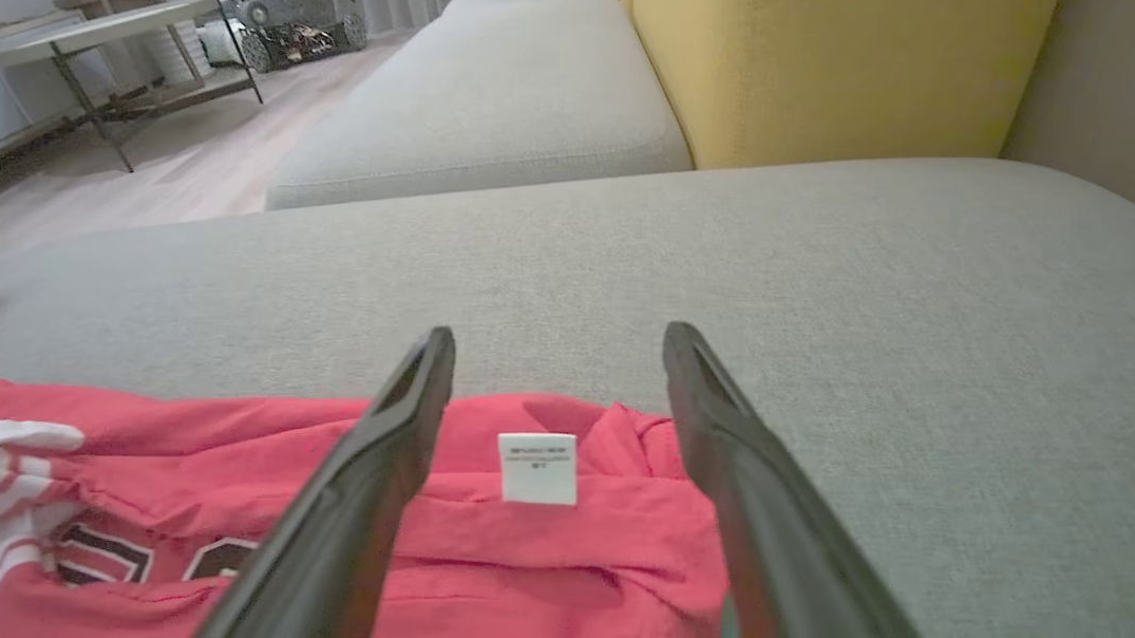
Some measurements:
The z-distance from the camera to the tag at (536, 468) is 18.4 centimeters.
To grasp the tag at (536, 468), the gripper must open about 2.6 centimeters.
